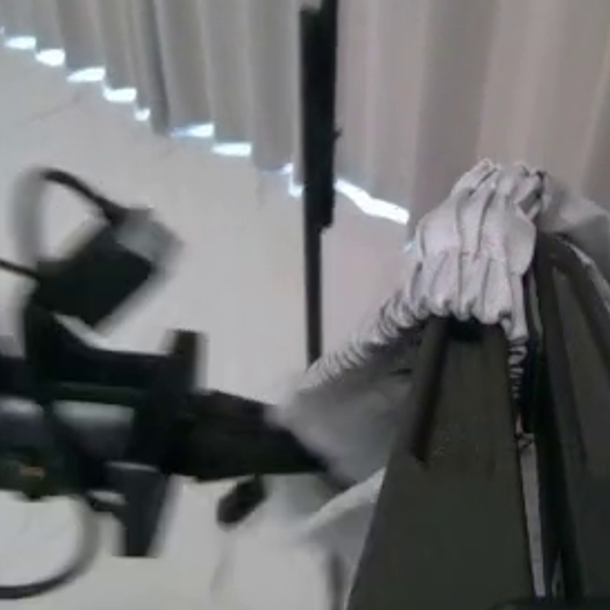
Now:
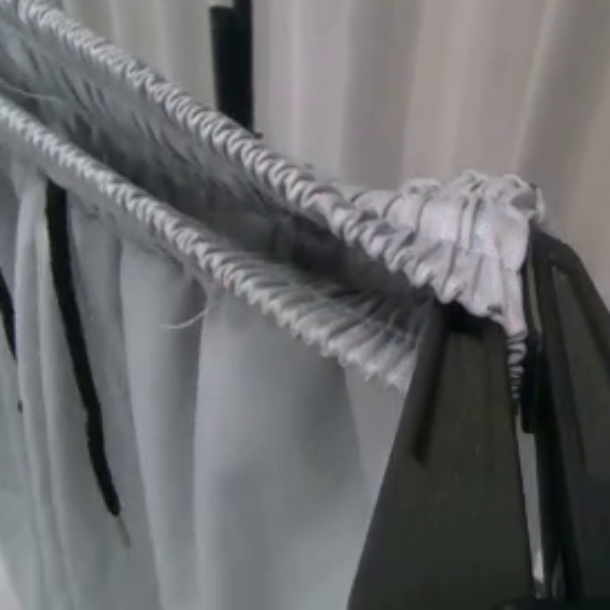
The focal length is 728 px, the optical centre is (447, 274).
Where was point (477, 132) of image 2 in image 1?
[544, 147]
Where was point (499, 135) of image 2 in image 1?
[566, 148]
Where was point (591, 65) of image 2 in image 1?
out of view
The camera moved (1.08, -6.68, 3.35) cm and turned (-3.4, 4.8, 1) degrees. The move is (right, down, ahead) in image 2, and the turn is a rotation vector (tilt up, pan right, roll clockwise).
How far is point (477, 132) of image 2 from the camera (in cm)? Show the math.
Same point in image 1: (544, 147)
Lens distortion: small
With the camera's turn undone = (544, 147) rotated by (3.4, -4.8, -1) degrees = (481, 102)
Shift in y = 102 - 132 = -30 px
Pixels from centre = 102 - 274 = -172 px
Depth = (focal length * move down - pixels from centre * move ahead) / shift = (728 * (-6.68) - (-172) * 3.35) / (-30) = (-4863.04 - (-576.2)) / (-30) = -4286.84 / (-30) = 142.9 cm
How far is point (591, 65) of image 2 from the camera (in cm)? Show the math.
Same point in image 1: out of view, so can't triangulate
Depth: about 123.5 cm
